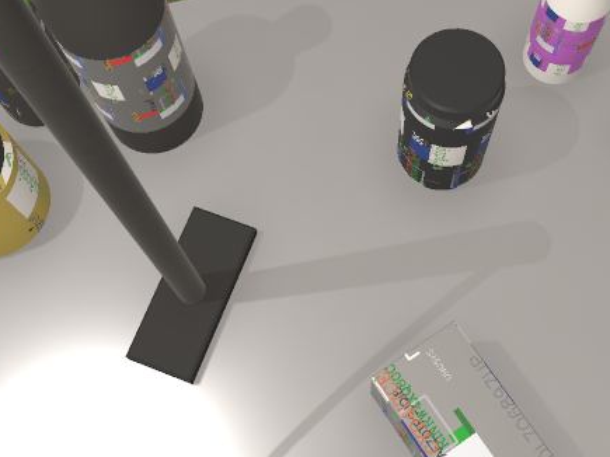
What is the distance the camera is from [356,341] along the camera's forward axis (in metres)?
0.656

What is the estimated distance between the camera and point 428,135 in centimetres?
59.8

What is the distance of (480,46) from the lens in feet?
1.880

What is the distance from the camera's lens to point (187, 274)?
59.7cm

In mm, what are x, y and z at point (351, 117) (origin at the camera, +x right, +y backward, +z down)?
(36, -712, -88)

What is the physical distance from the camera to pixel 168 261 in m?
0.557

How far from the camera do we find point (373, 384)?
59.0 cm

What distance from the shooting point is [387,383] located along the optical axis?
57.1 cm

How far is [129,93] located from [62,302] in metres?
0.171

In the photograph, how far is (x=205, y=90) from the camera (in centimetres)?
72.7

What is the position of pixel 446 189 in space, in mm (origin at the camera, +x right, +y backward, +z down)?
(107, -682, -29)

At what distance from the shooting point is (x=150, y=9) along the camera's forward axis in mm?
554

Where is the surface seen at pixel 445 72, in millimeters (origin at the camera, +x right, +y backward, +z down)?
(89, -569, -99)
